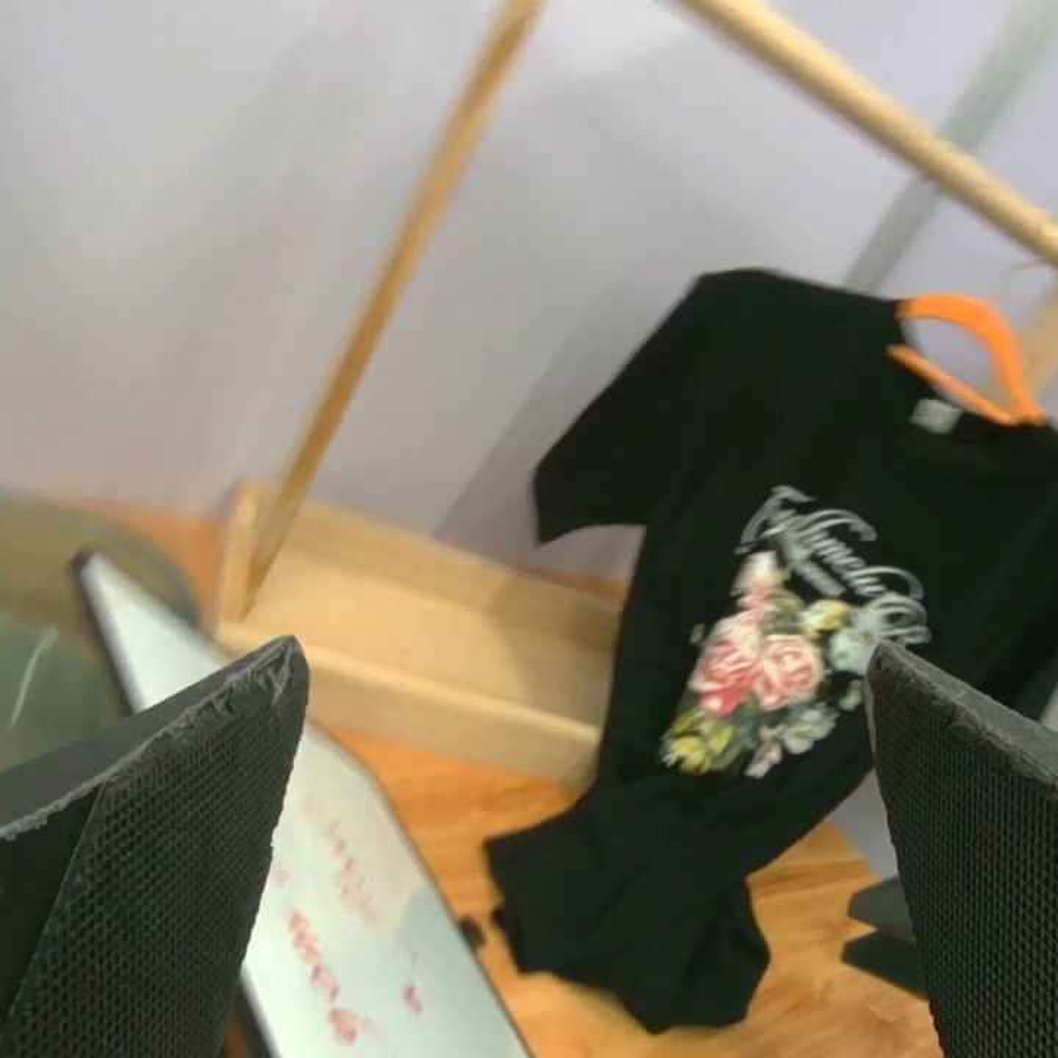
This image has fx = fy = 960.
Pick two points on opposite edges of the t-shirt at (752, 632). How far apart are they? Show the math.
Actual size ≈ 60.6 cm
Edges: (498, 928), (1012, 331)
Size in the image = sqrt((1012 - 498)^2 + (928 - 331)^2) = 788 px
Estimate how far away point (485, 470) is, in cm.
99.6
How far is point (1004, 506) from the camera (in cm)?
79.1
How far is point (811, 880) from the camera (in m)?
0.87
